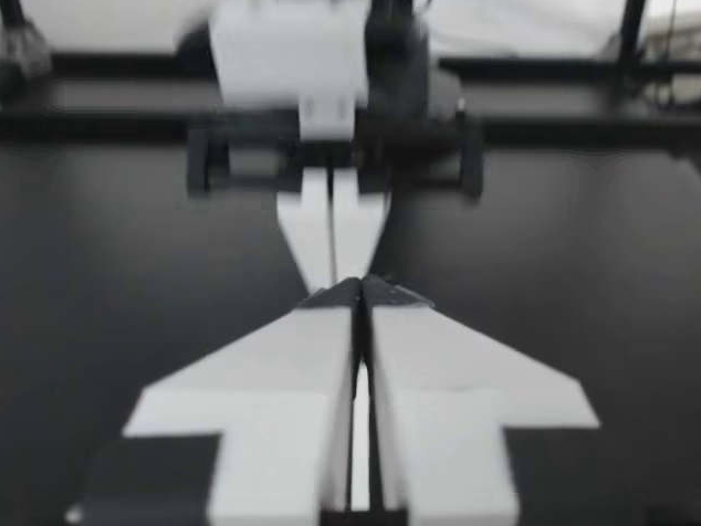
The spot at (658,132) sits 705 mm from the camera.
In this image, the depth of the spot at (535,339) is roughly 478 mm.
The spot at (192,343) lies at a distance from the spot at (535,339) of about 233 mm.
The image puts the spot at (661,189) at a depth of 630 mm.
